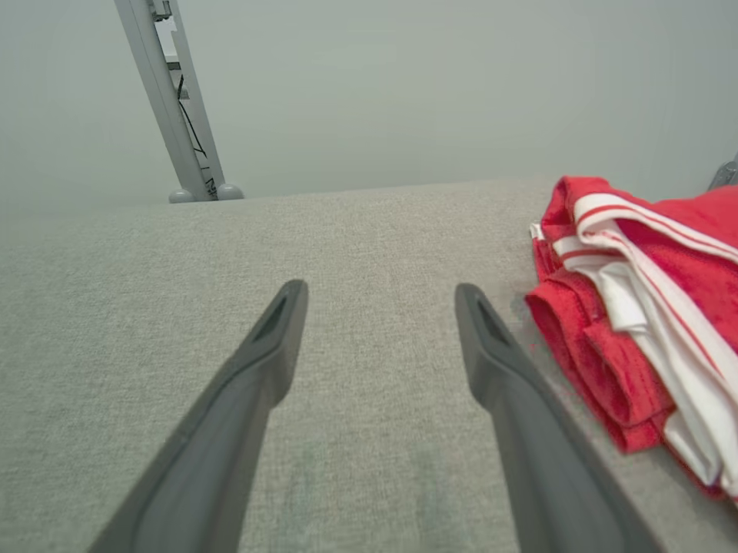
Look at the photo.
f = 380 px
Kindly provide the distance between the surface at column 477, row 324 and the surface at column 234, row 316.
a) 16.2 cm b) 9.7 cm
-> a)
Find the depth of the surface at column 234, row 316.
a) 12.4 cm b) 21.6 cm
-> b)
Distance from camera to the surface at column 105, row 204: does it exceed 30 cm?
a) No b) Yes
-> b)
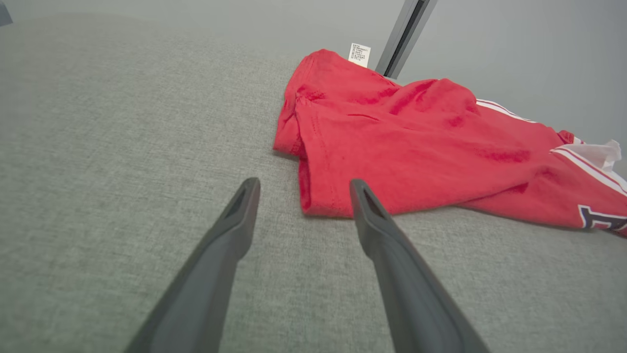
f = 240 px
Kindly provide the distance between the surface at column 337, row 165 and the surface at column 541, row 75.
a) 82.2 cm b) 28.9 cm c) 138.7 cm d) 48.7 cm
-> a)
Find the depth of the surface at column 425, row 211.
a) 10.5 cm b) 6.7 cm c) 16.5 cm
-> c)
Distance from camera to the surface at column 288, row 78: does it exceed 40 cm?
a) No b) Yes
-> a)
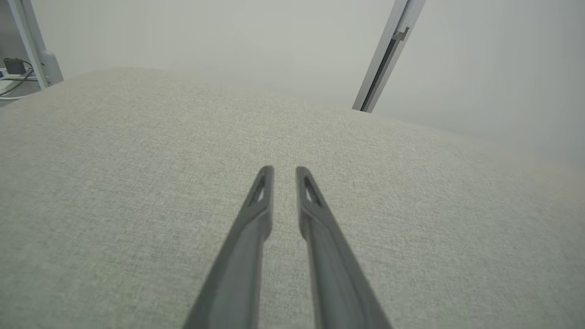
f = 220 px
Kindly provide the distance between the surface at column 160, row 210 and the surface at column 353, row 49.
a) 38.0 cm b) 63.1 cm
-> b)
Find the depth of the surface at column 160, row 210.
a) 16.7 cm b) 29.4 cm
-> a)
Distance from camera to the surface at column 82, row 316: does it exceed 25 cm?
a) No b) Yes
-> a)
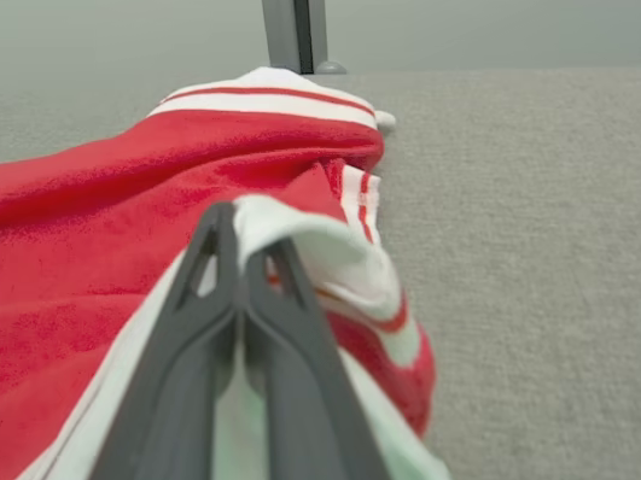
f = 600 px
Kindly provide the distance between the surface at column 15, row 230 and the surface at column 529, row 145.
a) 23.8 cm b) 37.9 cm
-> a)
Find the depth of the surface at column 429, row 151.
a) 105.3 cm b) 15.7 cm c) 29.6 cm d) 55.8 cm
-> c)
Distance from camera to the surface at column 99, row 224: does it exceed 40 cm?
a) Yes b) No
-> b)
